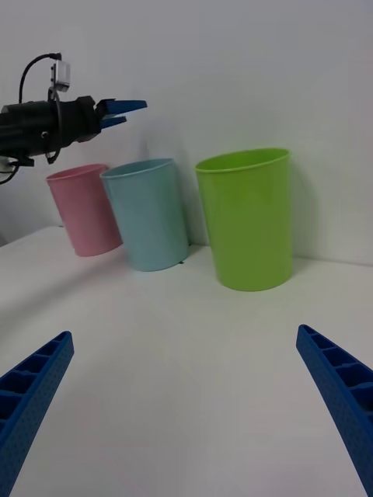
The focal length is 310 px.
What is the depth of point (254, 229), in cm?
46.5
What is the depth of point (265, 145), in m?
0.53
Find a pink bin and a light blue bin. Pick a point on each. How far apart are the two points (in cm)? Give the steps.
Pink bin: pixel (81, 210), depth ≈ 73.5 cm
Light blue bin: pixel (148, 214), depth ≈ 59.3 cm
Offset in the image plane ≈ 17.8 cm
Depth offset = 73.5 - 59.3 = 14.2 cm
Distance = √(offset in the image plane² + depth offset²) = √(17.8² + 14.2²) = 22.8 cm
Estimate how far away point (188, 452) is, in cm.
31.3
